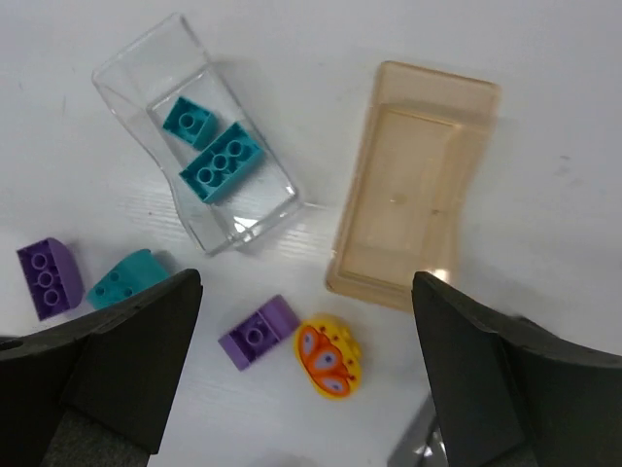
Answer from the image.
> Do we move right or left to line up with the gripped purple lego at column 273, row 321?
left
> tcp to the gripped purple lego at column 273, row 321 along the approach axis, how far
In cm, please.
roughly 5.7 cm
